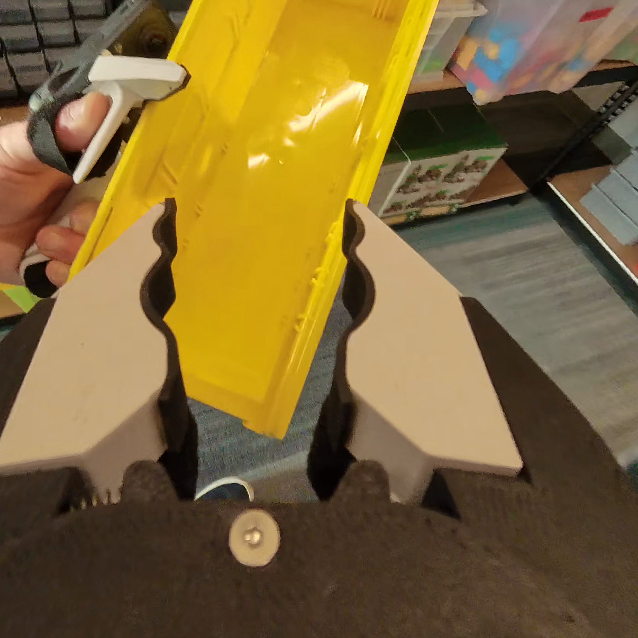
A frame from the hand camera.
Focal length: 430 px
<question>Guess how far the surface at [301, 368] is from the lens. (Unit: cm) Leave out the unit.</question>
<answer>18.7</answer>
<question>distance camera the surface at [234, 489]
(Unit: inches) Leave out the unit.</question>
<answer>46.7</answer>
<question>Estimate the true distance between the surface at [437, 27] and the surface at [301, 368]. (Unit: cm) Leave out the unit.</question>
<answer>99.4</answer>
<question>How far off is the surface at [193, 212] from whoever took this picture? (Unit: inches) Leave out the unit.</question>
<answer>9.7</answer>
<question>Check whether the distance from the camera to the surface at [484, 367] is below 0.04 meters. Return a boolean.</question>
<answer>false</answer>
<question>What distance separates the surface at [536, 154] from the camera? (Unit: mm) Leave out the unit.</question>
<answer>2175</answer>
